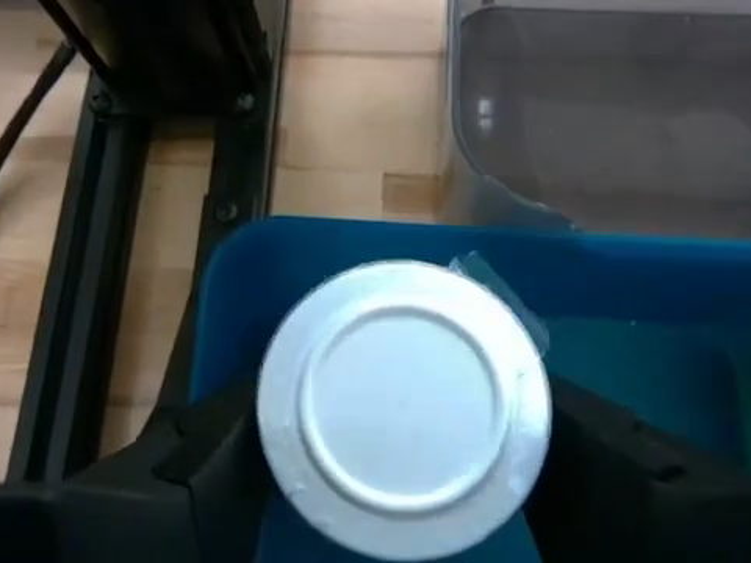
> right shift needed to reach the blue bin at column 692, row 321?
yes
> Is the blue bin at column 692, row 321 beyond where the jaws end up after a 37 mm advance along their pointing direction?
yes
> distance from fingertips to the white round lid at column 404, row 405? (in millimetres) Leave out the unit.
33
